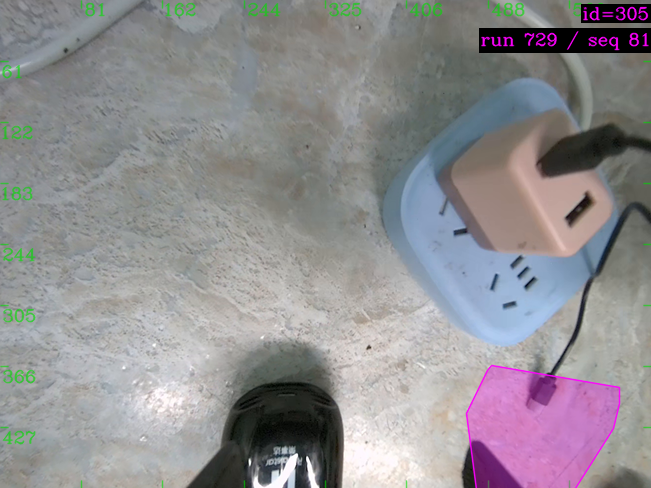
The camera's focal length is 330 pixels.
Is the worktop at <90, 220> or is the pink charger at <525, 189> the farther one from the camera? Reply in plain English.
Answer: The worktop is further away.
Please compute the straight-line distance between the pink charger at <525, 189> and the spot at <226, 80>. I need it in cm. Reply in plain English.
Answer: That's roughly 13.2 cm.
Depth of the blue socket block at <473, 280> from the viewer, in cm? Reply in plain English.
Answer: The blue socket block at <473, 280> sits about 14.4 cm away.
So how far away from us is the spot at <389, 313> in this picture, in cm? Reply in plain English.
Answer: It's about 17.2 cm away.
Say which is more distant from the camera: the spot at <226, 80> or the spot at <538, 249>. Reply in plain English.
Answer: That would be the spot at <226, 80>.
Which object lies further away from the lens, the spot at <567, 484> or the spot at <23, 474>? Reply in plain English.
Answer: The spot at <567, 484> is further away.
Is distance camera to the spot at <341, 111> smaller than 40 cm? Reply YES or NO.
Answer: YES
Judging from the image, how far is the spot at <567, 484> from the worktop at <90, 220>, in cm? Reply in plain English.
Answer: My estimate is 30.2 cm.
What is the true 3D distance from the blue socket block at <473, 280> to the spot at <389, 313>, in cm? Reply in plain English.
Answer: Roughly 4.7 cm in a straight line.
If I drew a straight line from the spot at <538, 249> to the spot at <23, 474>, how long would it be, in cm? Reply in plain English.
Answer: About 23.4 cm, straight-line.
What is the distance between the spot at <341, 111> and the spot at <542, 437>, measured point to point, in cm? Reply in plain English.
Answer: The distance is about 21.4 cm.
